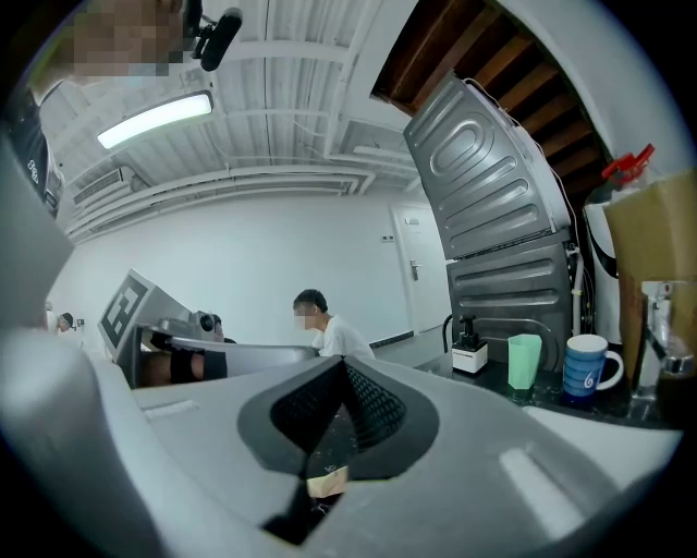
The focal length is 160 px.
(1) Point (290, 241) and point (432, 250): which of them is farther from the lens? Reply in plain English.
Solution: In this photo, of point (290, 241) and point (432, 250), the more distant one is point (432, 250).
(2) Distance between point (358, 316) and point (489, 225) please
Reply in plain English.
Solution: distance from point (358, 316) to point (489, 225) is roughly 5.7 ft
(3) In terms of depth, which comes first from the camera: point (443, 279) or point (463, 346)? Reply in plain English.
Solution: Of point (443, 279) and point (463, 346), the lower depth value goes to point (463, 346).
(4) Need depth of point (489, 225) from the camera. Reply in plain English.
Solution: The distance from the camera to point (489, 225) comes out to 1.6 ft.
(5) Measure point (432, 250) to point (463, 346), straight line. Reply in plain English.
Solution: The segment joining point (432, 250) and point (463, 346) has a length of 8.4 ft.
